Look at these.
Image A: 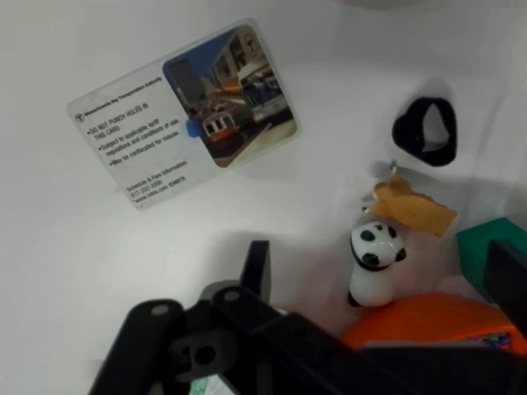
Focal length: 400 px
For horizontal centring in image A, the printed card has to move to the right.
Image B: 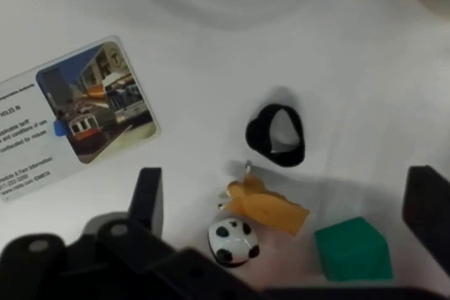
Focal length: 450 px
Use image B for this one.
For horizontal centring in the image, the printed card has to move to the right.
